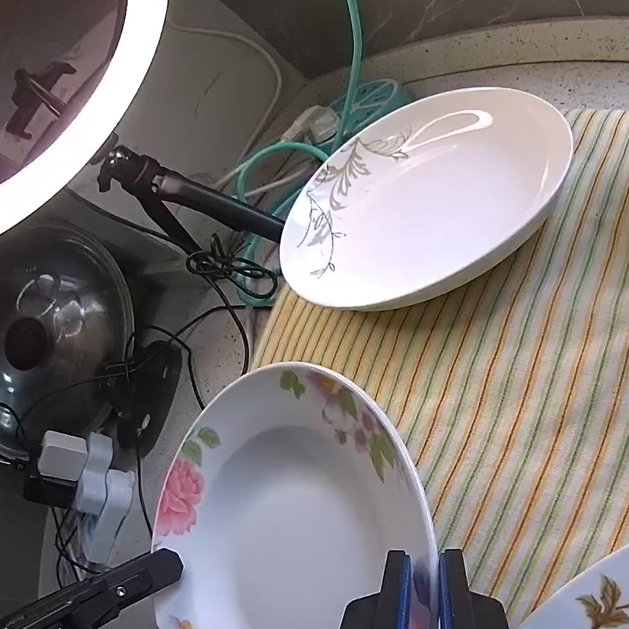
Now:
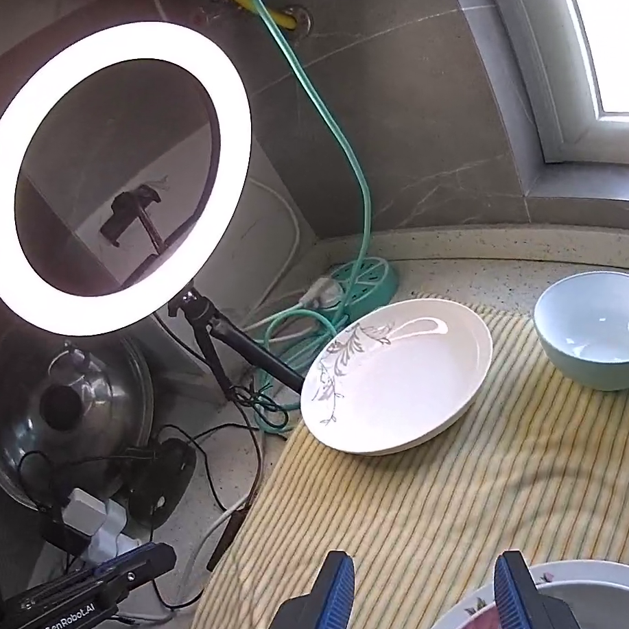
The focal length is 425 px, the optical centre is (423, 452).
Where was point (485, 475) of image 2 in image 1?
[591, 330]
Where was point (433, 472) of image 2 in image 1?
[496, 328]
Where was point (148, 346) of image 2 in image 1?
[113, 243]
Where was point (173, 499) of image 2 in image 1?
[160, 416]
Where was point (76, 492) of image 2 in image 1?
[48, 437]
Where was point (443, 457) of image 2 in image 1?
[512, 300]
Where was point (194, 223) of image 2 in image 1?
[103, 68]
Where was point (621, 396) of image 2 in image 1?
out of view
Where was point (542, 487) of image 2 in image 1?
out of view
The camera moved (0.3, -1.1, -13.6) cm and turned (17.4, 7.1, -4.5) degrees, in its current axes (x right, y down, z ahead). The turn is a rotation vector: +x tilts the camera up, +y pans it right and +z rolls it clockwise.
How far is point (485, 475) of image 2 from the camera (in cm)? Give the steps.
Same point in image 1: (591, 330)
Lens distortion: too large to triangulate
Depth by eye ≈ 30.7 cm
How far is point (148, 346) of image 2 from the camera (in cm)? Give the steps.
Same point in image 1: (113, 243)
Lens distortion: too large to triangulate
Depth by eye ≈ 52.3 cm
